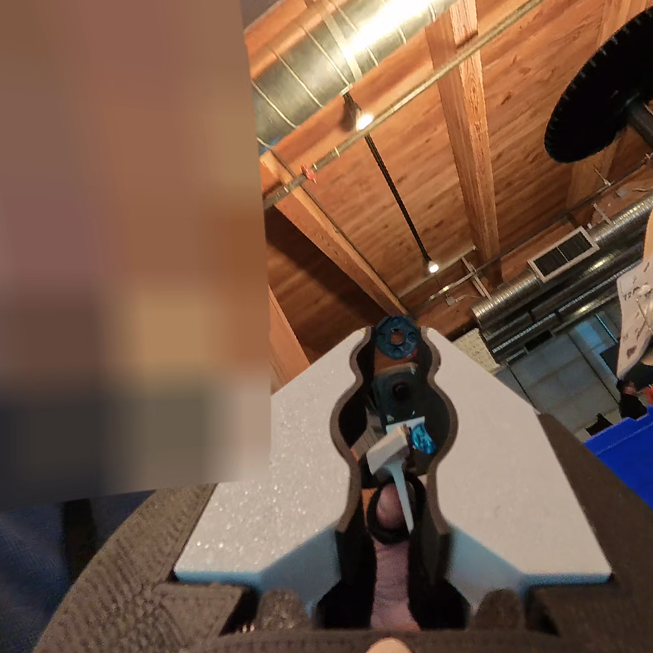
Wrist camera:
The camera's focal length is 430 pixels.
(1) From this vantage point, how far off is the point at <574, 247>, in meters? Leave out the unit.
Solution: 4.459
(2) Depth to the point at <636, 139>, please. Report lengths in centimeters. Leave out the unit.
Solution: 442.3
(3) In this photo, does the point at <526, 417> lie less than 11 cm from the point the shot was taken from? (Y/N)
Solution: Y.
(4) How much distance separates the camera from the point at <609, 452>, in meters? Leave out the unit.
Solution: 0.398
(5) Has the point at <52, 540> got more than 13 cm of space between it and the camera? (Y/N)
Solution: Y.
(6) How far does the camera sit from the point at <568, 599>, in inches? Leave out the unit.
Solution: 2.0
